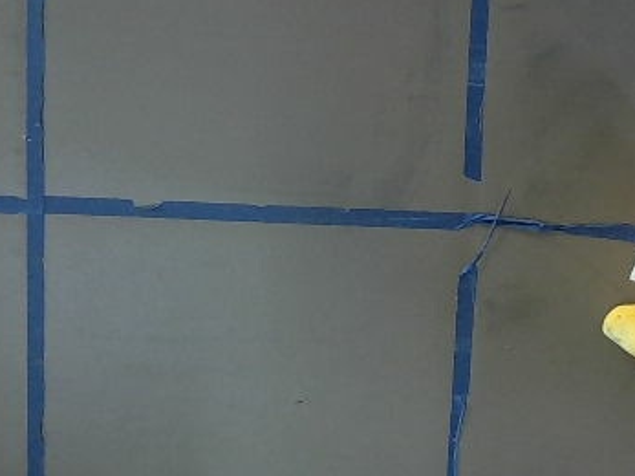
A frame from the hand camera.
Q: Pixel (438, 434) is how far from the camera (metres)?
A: Roughly 0.489 metres.
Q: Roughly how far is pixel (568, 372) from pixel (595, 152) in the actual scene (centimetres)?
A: Best guess: 12.7 centimetres.
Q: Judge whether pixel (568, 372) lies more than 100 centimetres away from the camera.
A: no
